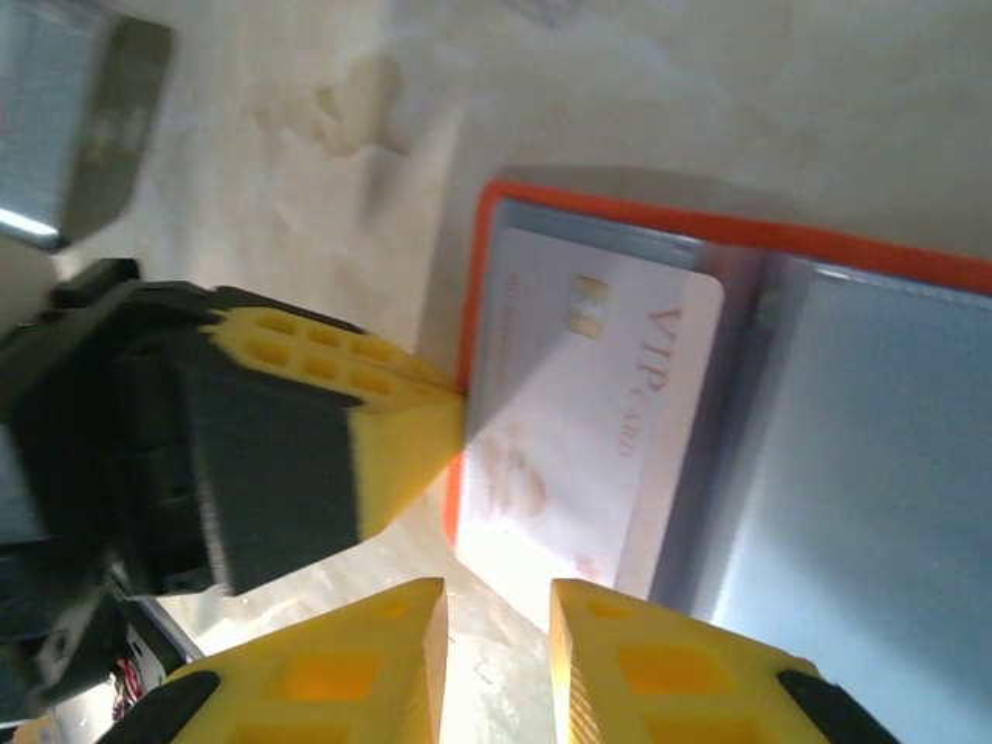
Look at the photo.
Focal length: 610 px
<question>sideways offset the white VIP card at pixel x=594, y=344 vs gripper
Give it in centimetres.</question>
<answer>Right: 1.9cm</answer>
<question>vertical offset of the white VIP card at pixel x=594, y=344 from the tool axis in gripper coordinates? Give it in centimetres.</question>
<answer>Up: 2.7cm</answer>
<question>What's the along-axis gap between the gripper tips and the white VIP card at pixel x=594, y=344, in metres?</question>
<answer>0.041m</answer>
